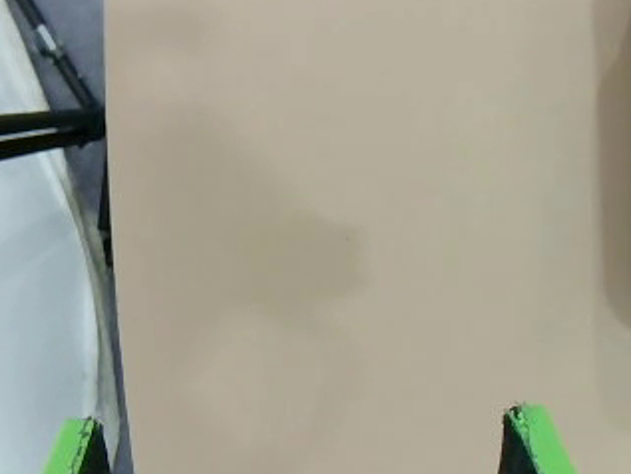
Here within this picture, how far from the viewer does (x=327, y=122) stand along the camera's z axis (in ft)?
1.012

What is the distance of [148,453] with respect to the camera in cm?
34.2

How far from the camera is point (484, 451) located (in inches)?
13.22

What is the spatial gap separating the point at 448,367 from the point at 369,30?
0.156 meters

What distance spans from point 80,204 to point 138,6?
87.4cm

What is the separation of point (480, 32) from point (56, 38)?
1002mm

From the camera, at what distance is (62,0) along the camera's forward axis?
1.118 m

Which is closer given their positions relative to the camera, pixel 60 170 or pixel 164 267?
pixel 164 267

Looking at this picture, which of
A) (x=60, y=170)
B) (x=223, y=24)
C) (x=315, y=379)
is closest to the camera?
(x=223, y=24)

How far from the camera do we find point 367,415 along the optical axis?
1.095ft

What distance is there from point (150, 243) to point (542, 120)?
0.602 ft

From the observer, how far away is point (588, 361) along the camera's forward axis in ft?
1.071

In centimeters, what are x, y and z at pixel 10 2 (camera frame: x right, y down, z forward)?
(-52.1, -39.8, 111.7)

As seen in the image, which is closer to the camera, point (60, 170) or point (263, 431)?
point (263, 431)

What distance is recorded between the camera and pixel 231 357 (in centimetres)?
33.0

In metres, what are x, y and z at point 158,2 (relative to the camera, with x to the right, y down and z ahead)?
(-0.069, -0.102, 0.300)

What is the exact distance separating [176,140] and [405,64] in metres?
0.105

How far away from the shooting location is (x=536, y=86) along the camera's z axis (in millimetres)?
303

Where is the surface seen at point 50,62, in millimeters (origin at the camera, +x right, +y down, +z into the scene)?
(-444, -292, 1134)

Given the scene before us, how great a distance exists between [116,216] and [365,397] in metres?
0.142

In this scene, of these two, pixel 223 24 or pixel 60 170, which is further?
pixel 60 170

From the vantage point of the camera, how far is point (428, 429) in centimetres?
33.5

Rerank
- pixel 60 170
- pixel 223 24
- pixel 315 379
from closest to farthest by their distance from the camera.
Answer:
pixel 223 24 < pixel 315 379 < pixel 60 170
